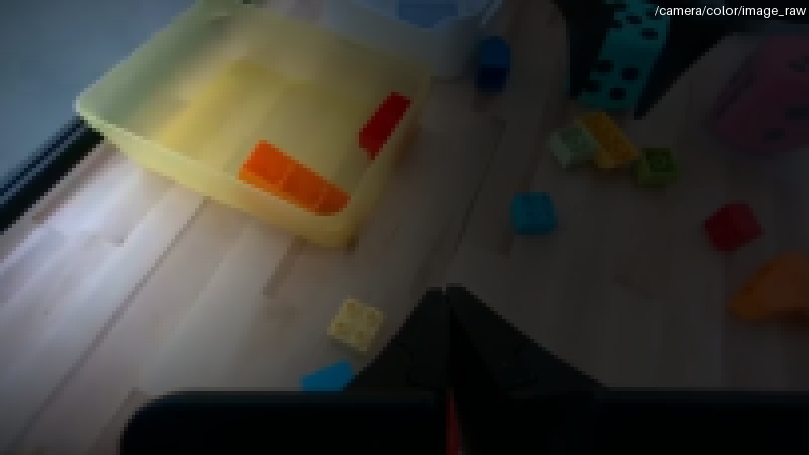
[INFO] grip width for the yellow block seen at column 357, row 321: 32 millimetres
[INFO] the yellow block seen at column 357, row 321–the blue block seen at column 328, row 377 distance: 46 millimetres
